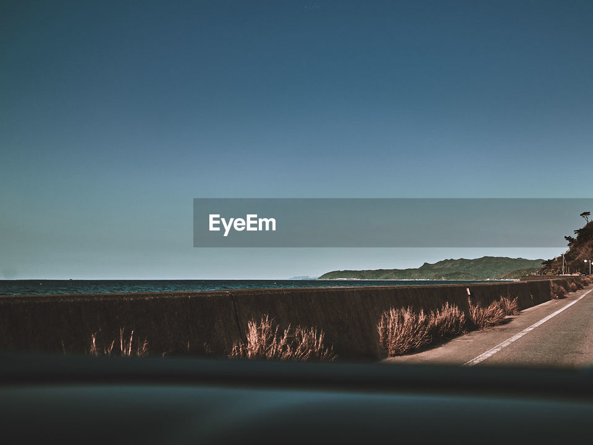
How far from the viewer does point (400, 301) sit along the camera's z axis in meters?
11.2

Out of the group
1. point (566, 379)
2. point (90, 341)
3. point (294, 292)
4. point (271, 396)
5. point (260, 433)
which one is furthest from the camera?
point (294, 292)

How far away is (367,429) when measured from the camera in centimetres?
206

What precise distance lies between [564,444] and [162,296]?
4.65m

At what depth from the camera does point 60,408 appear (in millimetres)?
2261

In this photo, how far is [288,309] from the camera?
7.90m

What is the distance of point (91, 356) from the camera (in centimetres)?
345

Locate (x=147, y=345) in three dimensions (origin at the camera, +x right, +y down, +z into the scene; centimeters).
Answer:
(-149, 124, 542)

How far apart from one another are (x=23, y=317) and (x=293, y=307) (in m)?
4.31

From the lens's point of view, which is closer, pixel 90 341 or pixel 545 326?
pixel 90 341

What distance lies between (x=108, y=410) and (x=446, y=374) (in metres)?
1.82

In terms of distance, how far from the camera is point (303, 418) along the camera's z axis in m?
2.16

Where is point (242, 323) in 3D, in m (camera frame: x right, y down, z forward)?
(-0.69, 1.30, 6.91)

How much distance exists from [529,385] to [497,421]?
78 centimetres

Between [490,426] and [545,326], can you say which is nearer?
[490,426]

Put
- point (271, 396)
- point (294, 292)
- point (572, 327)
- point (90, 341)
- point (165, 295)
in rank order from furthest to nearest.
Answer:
point (572, 327) → point (294, 292) → point (165, 295) → point (90, 341) → point (271, 396)

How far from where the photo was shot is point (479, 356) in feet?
31.6

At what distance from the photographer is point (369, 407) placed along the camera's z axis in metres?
2.32

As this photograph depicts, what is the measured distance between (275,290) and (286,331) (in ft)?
2.15

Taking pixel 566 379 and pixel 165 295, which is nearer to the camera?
pixel 566 379

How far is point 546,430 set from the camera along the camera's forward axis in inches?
78.1

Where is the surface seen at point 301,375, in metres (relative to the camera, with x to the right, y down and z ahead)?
(0.03, 0.85, 2.97)

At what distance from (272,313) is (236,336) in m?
0.93
